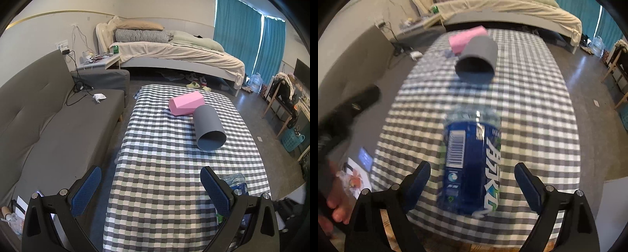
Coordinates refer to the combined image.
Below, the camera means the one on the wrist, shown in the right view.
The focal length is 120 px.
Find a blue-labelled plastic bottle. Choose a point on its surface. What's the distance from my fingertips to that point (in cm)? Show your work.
Where the fingertips would meet: at (473, 163), depth ≈ 12.9 cm
Blue-labelled plastic bottle: at (472, 164), depth ≈ 10.0 cm
Forward = object depth − fingertip depth = 10.0 − 12.9 = -2.9 cm
Right of the fingertips ≈ -0.2 cm
Down from the fingertips ≈ -0.7 cm
Straight-line distance = √(forward² + right² + down²) = √((-2.9)² + (-0.2)² + (-0.7)²) = 3.0 cm
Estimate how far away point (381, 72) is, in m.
0.688
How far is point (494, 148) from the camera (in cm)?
11.4
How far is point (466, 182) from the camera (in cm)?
9.4
